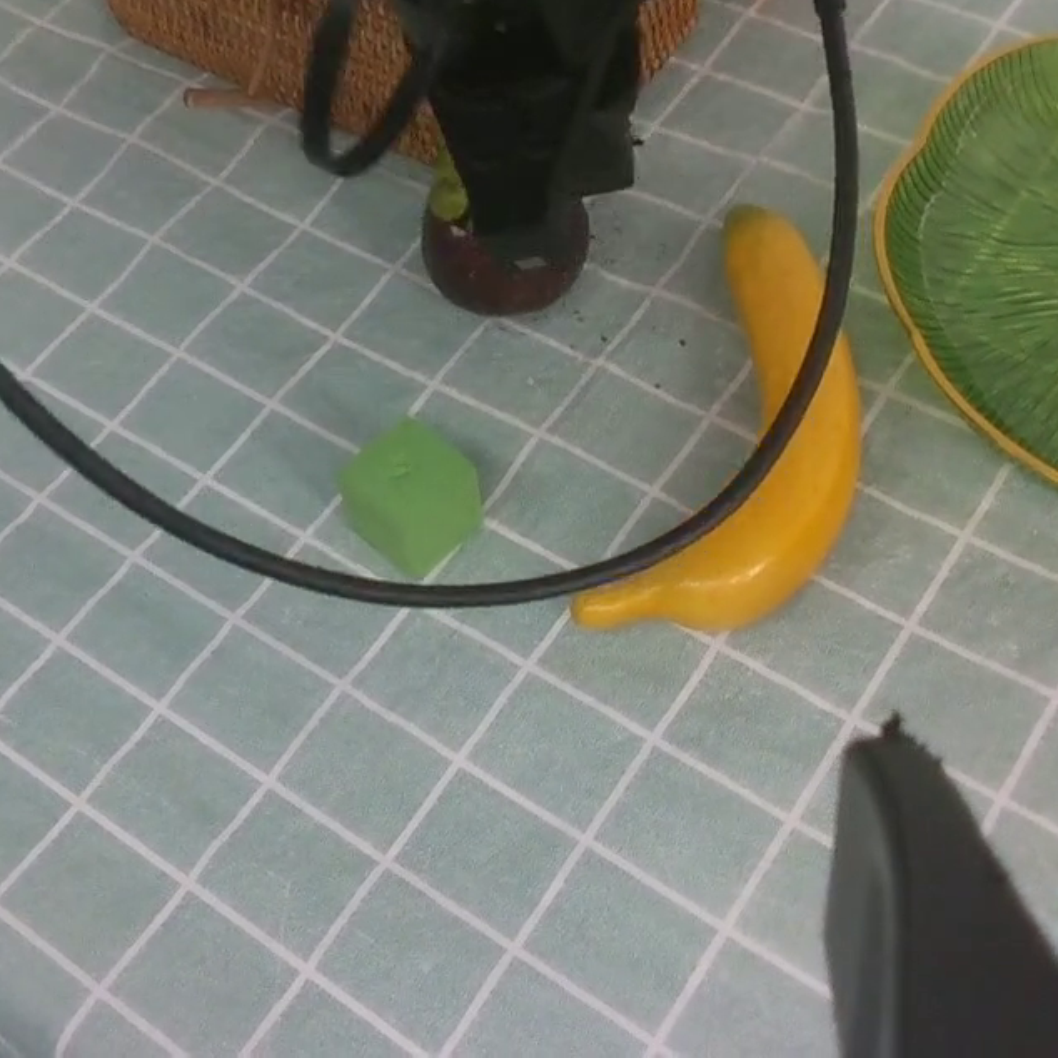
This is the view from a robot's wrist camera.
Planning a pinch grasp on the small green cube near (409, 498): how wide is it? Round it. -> I'd put it at 5 cm.
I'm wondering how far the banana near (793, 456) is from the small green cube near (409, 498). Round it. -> roughly 13 cm
